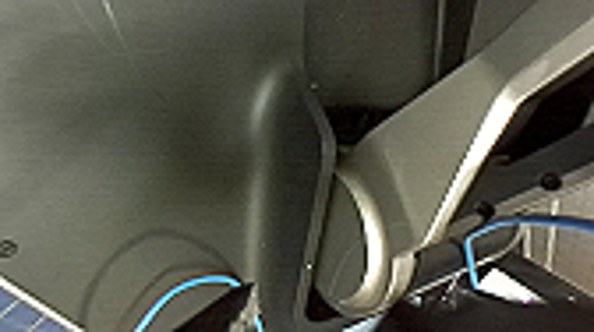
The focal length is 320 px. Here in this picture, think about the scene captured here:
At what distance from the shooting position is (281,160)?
217mm

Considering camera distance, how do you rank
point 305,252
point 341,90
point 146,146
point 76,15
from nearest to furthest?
point 76,15 → point 146,146 → point 305,252 → point 341,90

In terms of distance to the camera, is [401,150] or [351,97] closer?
[401,150]

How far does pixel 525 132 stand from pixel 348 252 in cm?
12.3

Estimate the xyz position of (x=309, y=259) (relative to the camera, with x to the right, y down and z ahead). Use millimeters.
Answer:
(12, 63, 234)

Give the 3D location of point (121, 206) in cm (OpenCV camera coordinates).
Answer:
(-10.1, 1.9, 18.7)

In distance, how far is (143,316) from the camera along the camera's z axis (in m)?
0.21

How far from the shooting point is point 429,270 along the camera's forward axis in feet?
0.74

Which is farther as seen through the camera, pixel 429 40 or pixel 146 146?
pixel 429 40

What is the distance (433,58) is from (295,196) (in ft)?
0.75

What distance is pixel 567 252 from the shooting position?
1494mm

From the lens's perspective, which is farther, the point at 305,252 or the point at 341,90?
the point at 341,90

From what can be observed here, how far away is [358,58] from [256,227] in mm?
177

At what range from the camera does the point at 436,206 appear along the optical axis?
17.2 cm

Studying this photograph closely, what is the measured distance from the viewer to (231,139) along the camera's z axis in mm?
209

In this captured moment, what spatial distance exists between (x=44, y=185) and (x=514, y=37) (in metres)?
0.24

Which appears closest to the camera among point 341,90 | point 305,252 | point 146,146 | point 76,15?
point 76,15

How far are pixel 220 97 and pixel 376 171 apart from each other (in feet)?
0.35

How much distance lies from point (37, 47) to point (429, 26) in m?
0.32

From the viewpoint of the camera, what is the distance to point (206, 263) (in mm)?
226

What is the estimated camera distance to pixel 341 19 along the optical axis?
267mm

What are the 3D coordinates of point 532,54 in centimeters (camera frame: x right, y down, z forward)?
(10.6, -5.3, 13.9)

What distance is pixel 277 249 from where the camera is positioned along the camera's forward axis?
0.24 meters
